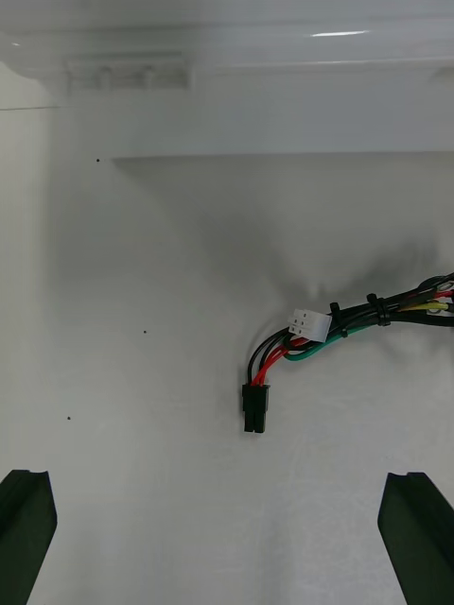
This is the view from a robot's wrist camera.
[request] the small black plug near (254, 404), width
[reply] 1.3 cm
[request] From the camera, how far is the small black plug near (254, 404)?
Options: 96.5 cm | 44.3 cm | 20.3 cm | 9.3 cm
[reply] 20.3 cm
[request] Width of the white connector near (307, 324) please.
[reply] 1.4 cm
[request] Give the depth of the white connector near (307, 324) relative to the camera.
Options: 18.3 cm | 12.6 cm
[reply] 18.3 cm
